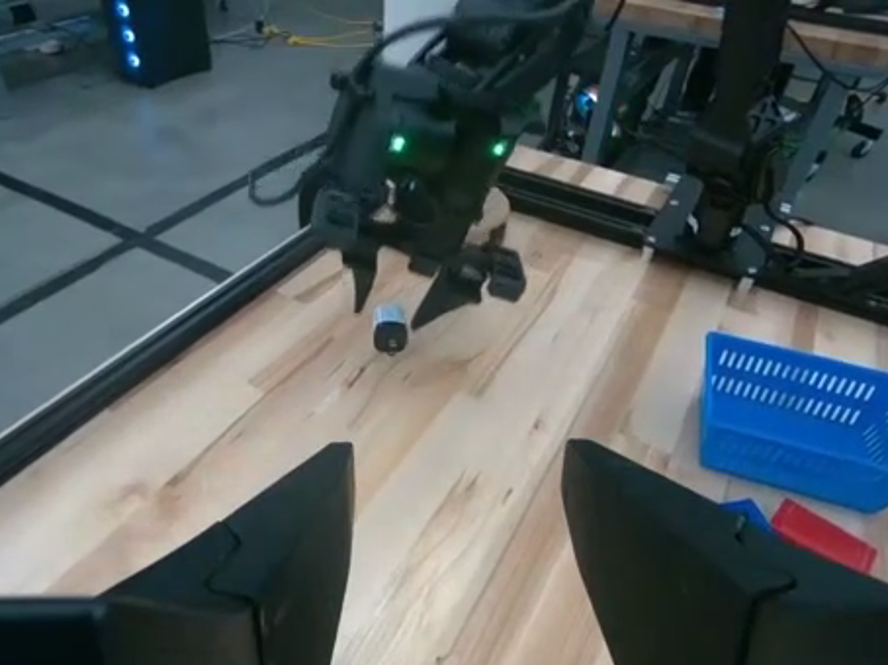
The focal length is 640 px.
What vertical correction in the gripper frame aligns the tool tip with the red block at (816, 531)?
204 mm down
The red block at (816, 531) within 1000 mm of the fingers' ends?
yes
